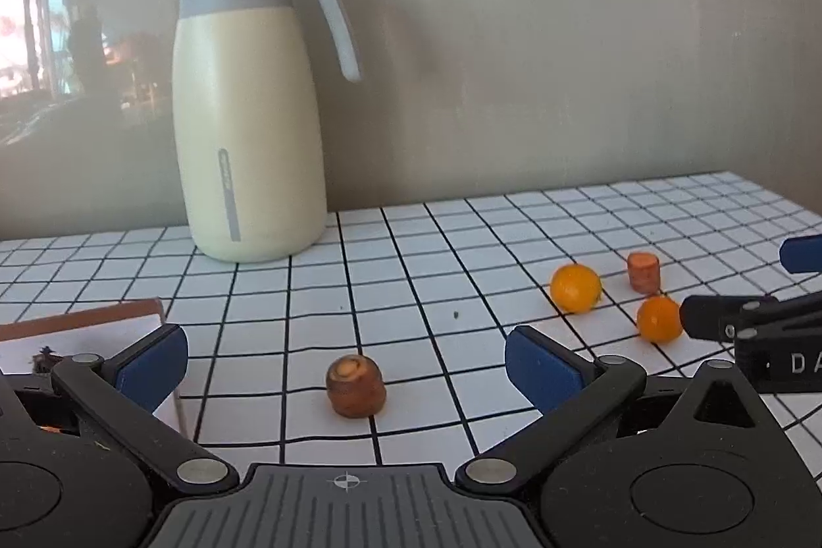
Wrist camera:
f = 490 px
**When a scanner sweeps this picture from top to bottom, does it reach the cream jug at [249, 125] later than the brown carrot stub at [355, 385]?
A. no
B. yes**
A

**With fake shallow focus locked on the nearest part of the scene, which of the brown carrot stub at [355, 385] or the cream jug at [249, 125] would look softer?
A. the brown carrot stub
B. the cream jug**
B

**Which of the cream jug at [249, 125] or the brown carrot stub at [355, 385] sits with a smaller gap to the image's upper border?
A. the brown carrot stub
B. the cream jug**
B

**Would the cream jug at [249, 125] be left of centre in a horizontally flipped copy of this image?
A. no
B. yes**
A

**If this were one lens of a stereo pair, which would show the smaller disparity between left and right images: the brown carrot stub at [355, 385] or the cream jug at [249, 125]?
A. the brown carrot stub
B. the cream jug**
B

